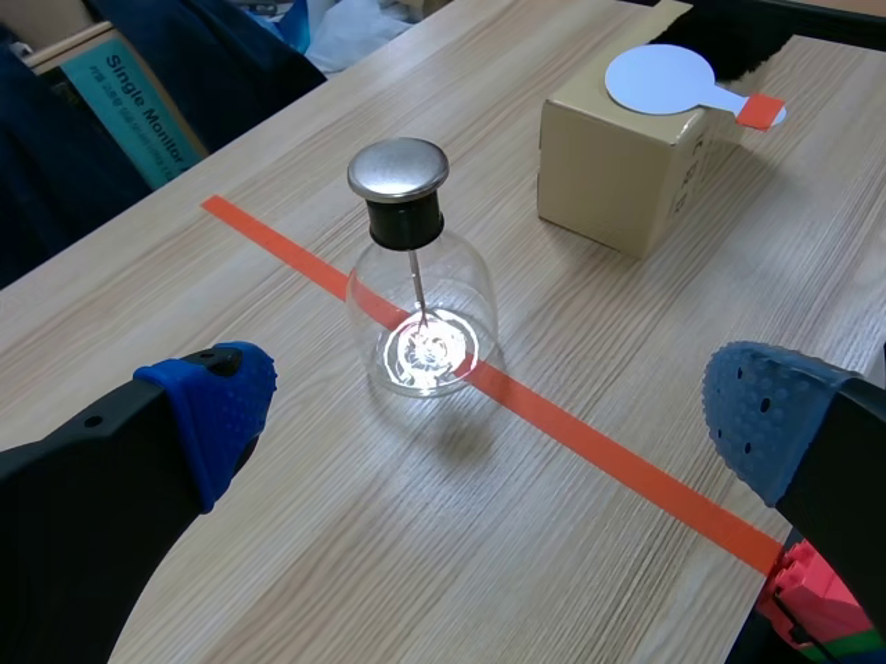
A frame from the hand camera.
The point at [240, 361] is 23.6 cm above the table.
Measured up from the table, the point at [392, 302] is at 8.2 cm.
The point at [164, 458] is 24.1 cm above the table.
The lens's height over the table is 31.2 cm.
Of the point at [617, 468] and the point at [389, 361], the point at [389, 361] is higher.
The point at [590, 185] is 4.9 cm above the table.
